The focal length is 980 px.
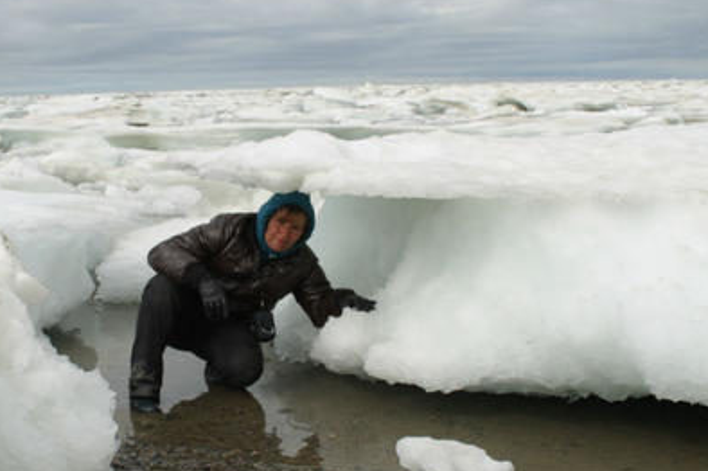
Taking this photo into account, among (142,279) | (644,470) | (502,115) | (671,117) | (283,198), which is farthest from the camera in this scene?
(502,115)

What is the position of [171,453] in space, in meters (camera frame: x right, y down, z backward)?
(-0.60, 0.71, -3.15)

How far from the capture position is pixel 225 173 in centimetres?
392

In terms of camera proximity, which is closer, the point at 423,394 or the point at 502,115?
the point at 423,394

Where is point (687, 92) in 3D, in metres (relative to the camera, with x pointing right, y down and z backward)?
(9.86, -4.26, -30.47)

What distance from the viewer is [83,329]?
16.4 ft

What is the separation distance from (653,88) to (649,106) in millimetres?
18809

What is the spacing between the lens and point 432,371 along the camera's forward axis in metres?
3.57

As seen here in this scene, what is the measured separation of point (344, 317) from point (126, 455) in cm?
122

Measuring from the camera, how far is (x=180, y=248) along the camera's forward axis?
388 cm

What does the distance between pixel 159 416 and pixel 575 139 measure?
2.44m

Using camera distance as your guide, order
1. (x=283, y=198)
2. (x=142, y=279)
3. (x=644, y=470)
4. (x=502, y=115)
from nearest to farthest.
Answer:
(x=644, y=470)
(x=283, y=198)
(x=142, y=279)
(x=502, y=115)

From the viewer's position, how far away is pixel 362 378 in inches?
157

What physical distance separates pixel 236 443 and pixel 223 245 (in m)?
0.91

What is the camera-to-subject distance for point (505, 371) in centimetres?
354

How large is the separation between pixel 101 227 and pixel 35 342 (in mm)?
3168

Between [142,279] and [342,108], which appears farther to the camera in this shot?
[342,108]

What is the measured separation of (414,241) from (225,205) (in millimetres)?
4339

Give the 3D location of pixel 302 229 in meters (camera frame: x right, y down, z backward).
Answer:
(-0.20, -0.02, -3.83)

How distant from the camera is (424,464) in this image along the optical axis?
2.94 meters

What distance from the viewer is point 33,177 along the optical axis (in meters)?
8.58

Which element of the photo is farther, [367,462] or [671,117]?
[671,117]

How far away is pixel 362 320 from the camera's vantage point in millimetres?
3972
